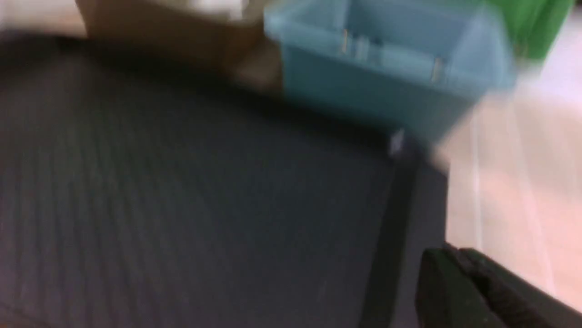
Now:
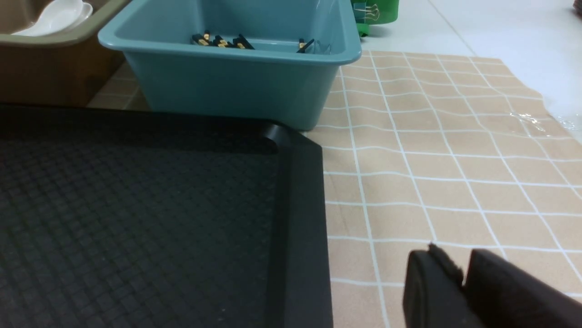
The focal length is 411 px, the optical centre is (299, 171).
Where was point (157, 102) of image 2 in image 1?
[291, 95]
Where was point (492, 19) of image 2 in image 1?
out of view
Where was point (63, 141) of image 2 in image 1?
[202, 108]
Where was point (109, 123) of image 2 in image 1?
[244, 103]
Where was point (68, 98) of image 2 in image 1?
[215, 71]
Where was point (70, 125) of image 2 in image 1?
[211, 95]
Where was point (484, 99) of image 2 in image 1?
out of view
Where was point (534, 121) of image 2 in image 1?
out of view
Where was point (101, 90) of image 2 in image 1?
[241, 71]
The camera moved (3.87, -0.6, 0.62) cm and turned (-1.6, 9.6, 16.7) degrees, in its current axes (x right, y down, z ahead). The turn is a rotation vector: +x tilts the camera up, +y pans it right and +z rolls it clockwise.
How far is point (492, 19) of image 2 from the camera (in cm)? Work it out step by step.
In image 1: out of view, so can't triangulate
Estimated depth ≈ 87.6 cm
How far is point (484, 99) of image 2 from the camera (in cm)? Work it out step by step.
In image 1: out of view, so can't triangulate
Estimated depth ≈ 54.5 cm
